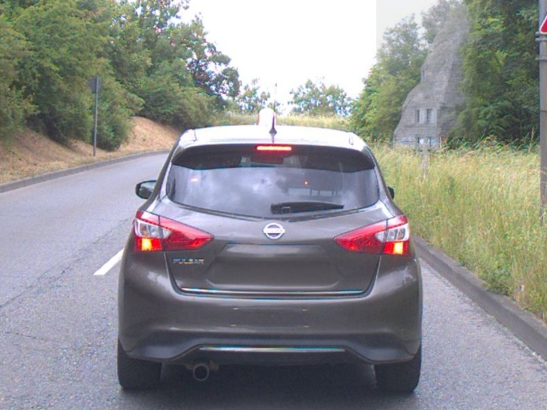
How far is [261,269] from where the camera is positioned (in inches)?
235

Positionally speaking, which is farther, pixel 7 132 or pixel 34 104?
pixel 34 104

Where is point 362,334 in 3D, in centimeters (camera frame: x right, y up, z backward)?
(48, -66, -600)

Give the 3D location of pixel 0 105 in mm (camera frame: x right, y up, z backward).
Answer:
(-7469, 2601, -30695)

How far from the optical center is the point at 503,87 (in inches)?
1560

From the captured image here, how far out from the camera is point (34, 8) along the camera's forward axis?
33.1m

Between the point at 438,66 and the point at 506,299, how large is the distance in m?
13.4

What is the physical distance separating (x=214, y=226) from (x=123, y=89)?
55870 millimetres

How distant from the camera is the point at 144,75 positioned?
2794 inches

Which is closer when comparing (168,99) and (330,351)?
(330,351)

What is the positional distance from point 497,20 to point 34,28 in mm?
15864

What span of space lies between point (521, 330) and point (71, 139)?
35.7m

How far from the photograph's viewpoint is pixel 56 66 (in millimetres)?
33694

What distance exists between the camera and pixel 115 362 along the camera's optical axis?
749cm

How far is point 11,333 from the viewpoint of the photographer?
8.34 metres

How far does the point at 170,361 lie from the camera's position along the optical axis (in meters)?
6.05

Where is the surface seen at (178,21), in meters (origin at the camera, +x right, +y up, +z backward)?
(-6.72, 12.38, -78.84)

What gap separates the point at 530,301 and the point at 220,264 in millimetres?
3779

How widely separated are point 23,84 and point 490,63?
14.3 meters

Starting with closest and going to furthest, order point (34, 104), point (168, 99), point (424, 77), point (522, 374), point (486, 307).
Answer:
point (522, 374) → point (486, 307) → point (424, 77) → point (34, 104) → point (168, 99)

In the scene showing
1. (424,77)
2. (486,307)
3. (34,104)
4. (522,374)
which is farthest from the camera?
(34,104)

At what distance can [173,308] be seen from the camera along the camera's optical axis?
599cm

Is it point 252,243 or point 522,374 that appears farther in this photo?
point 522,374
